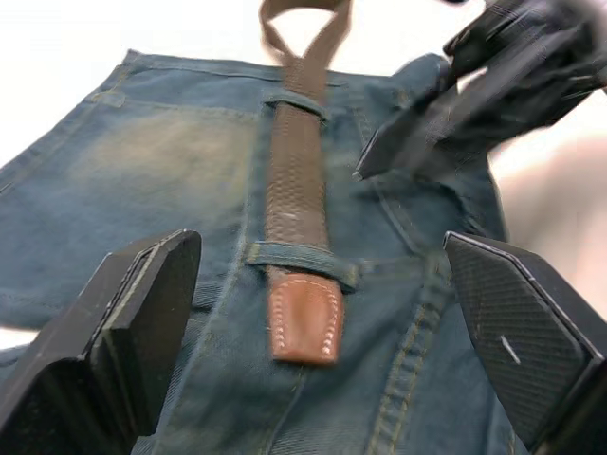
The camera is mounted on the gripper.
Say the depth of the surface at (x=437, y=266). Measure in inches. 8.3
When you look at this picture and think about how far things are from the camera, which would you say is nearer, the surface at (x=186, y=124) or the surface at (x=117, y=196)? surface at (x=117, y=196)
Next, the distance between the surface at (x=340, y=155) and the surface at (x=117, y=196). Measure in inches. 6.4
What is the true 3D distance from the surface at (x=551, y=395) to the surface at (x=437, y=266), in inches? 6.0
Based on this photo, what's the distance between the surface at (x=186, y=124) and the surface at (x=87, y=288), in inches? 10.7
Does the camera see the surface at (x=411, y=396) from a shorter distance than the surface at (x=87, y=288)? no
If I'm looking through this camera, how far away is the surface at (x=340, y=155), in inches? 10.9
camera to the surface at (x=551, y=395) distance pls
Measure in inches. 2.4
